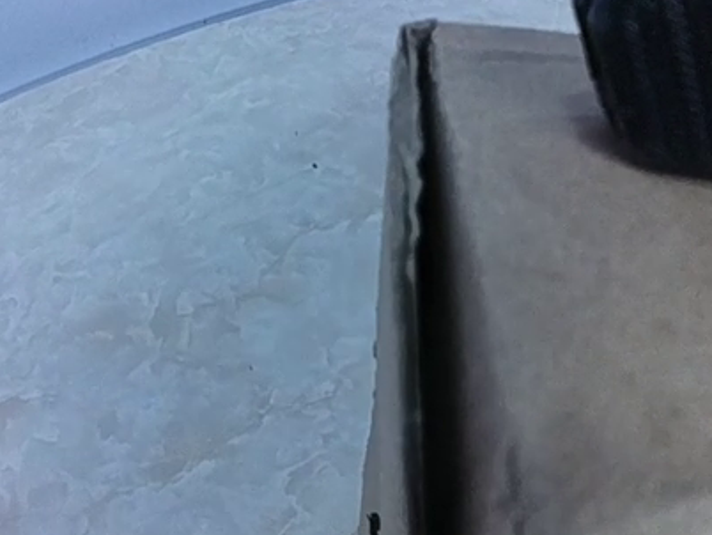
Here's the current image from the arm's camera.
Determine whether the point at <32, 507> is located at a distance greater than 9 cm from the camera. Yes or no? Yes.
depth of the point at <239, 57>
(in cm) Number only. 38.7
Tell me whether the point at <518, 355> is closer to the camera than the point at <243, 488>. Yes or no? Yes.
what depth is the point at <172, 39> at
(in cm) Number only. 39.9
